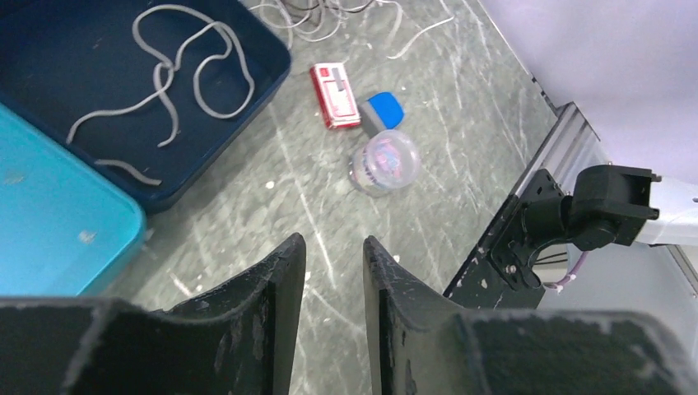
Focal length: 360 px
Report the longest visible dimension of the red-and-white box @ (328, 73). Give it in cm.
7.4

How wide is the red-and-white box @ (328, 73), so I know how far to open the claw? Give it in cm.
3.9

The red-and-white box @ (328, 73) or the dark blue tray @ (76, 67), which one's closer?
dark blue tray

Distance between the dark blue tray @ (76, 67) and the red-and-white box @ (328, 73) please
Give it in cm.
22.5

